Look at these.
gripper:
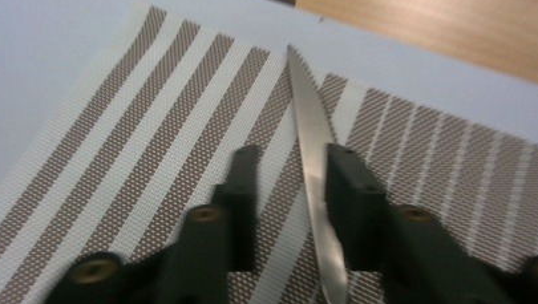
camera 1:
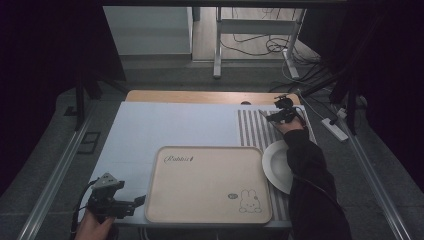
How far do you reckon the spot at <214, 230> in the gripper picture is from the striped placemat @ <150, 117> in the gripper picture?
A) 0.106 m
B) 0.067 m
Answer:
A) 0.106 m
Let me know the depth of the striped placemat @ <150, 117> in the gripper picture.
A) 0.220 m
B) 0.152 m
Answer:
B) 0.152 m
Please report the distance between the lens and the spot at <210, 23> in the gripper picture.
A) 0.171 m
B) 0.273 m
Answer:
A) 0.171 m
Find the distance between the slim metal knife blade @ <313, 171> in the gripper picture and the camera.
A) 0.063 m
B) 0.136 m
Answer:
B) 0.136 m
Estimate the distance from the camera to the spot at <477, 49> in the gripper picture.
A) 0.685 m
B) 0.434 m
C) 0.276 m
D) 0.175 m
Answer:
D) 0.175 m
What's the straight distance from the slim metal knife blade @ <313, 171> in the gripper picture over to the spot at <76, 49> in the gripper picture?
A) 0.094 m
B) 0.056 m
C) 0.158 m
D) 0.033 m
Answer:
C) 0.158 m
